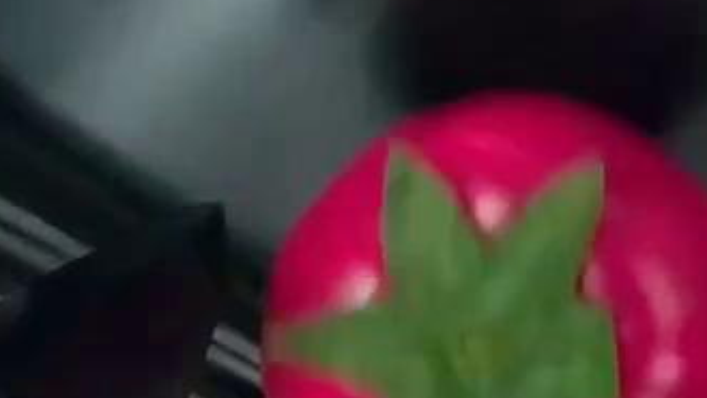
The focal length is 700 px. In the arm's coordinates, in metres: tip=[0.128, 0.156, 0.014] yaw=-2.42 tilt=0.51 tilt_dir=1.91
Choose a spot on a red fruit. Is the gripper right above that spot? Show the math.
Red fruit: at (514, 304)
Going straight down, the gripper lands at: (511, 123)
Offset right in the image ≈ 0.004 m
Offset up in the image ≈ 0.020 m (measured in the arm's xy plane; from this camera angle, the point appears below the landing spot)
Image right, in the arm's axes = (cos(yaw), sin(yaw)) = (cos(-2.42), sin(-2.42)) = (-0.751, -0.661)
Image up, in the arm's axes = (-sin(yaw), cos(yaw)) = (0.661, -0.751)
Move = offset right × image right + offset up × image up = 0.004 × (-0.751, -0.661) + 0.020 × (0.661, -0.751) = (0.010, -0.018) m
Target = tip + move = (0.128, 0.156) + (0.010, -0.018) = (0.138, 0.138) m
Distance to move = √(0.010² + (-0.018)²) = 0.021 m
Lined up (within 0.02 m)? 0.021 ≥ 0.02, so no
